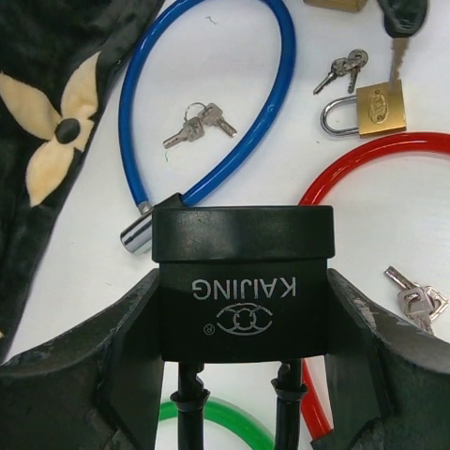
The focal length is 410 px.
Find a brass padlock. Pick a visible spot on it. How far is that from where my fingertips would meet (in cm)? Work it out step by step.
Where the fingertips would meet: at (247, 277), depth: about 14.9 cm
Brass padlock: at (377, 98), depth: about 27.8 cm
Forward = object depth - fingertip depth = 27.8 - 14.9 = 12.9 cm
Right of the fingertips: about 8.7 cm
Down from the fingertips: about -10.6 cm
Straight-line distance = sqrt(forward^2 + right^2 + down^2) = sqrt(12.9^2 + 8.7^2 + (-10.6)^2) = 18.8 cm
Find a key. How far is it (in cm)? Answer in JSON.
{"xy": [192, 131], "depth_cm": 34.6}
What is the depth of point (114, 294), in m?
0.345
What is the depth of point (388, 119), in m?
0.271
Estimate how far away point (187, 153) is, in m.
0.348
